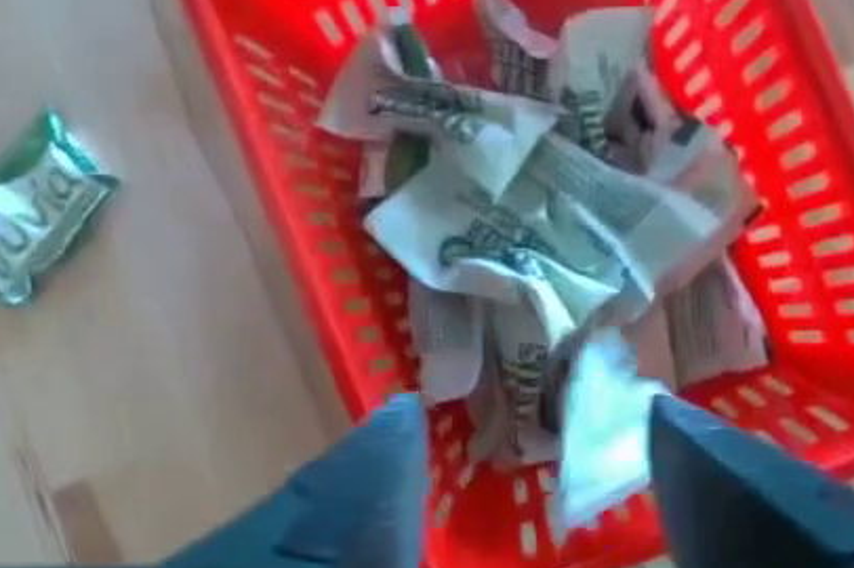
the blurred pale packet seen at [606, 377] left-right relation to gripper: Right.
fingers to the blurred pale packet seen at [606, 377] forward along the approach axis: 4 cm.
